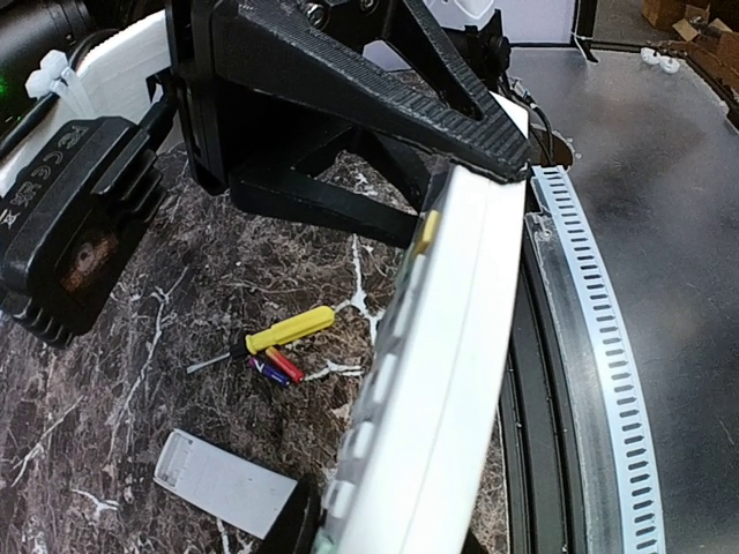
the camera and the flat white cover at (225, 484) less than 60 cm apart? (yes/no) yes
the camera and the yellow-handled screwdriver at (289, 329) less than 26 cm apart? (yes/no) no
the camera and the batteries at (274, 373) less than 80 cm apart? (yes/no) yes
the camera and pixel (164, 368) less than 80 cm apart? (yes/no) yes
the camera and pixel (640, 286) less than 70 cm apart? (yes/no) yes
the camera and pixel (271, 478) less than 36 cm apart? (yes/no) yes
